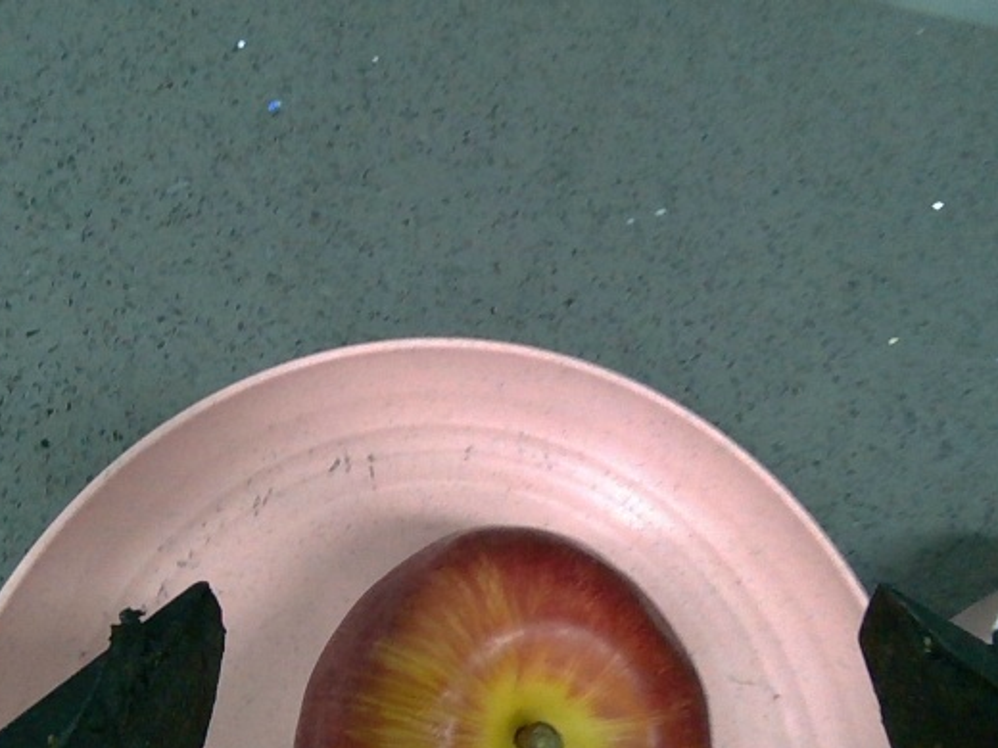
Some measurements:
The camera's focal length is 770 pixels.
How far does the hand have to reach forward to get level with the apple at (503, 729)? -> About 0.007 m.
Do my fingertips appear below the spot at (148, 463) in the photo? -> Yes.
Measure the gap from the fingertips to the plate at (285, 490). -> About 0.110 m.
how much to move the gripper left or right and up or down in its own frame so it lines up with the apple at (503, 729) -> 0.003 m to the left; 0.031 m down.
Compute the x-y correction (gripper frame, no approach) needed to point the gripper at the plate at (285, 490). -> 0.055 m to the left; 0.035 m down.
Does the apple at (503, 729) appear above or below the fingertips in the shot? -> Below.
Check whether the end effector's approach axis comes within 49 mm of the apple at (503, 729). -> Yes.
